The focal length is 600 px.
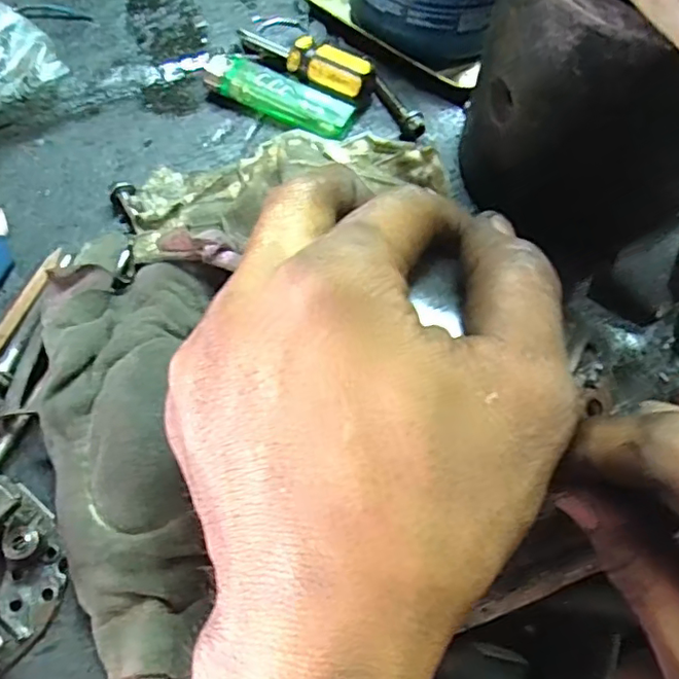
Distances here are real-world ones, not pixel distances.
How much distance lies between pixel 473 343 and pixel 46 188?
0.241 m

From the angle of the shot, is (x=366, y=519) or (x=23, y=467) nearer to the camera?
(x=366, y=519)

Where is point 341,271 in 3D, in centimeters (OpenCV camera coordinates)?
(0.0, -1.5, 13.2)

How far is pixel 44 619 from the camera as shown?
0.648 feet

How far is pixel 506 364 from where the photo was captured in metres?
0.129

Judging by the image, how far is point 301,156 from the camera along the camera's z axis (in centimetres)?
25.6

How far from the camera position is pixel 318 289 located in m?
0.131

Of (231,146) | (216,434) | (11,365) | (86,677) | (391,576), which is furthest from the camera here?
(231,146)

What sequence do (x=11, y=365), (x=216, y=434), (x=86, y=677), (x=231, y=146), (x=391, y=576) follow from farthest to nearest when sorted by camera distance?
1. (x=231, y=146)
2. (x=11, y=365)
3. (x=86, y=677)
4. (x=216, y=434)
5. (x=391, y=576)

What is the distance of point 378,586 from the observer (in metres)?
0.120

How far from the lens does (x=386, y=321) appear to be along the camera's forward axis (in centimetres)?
13.1

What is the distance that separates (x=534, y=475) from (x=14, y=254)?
24.7 cm

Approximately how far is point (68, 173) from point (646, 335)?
0.277 metres

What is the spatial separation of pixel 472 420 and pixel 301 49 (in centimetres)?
24.5

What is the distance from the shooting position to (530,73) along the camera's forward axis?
0.217m

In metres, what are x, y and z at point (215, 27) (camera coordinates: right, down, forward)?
(-0.070, -0.177, 0.339)

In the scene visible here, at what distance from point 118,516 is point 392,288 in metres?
0.122

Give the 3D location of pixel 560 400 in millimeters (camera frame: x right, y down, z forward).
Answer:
(47, 13, 129)

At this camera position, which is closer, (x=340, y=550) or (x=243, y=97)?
(x=340, y=550)

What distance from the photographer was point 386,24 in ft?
1.029

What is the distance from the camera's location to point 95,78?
31.9 centimetres

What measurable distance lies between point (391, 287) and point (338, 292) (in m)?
0.014

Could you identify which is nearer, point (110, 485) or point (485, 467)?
point (485, 467)
